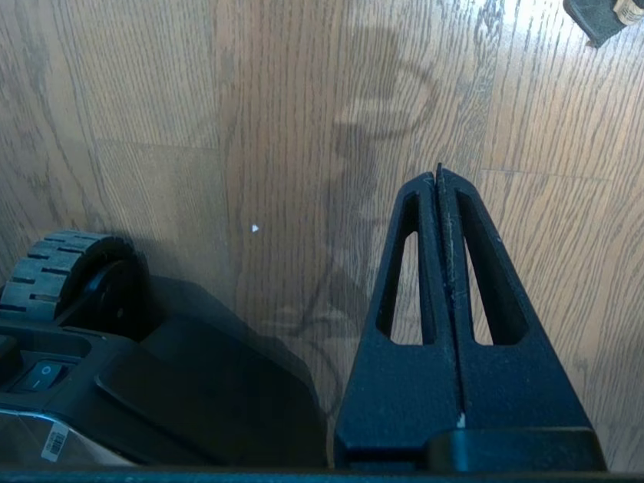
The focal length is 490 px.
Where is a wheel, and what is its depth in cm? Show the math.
Pixel: (68, 255)
Opposite edges: (34, 243), (77, 297)
Size in pixels = √((77 - 34)² + (297 - 243)²) = 69 px
Physical size ≈ 6.3 cm
Distance = focal length × physical size / size in pixels = 490 × 6.3 / 69 = 44.7 cm
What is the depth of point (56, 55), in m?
0.444
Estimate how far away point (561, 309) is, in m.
0.518
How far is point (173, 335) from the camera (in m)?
0.482
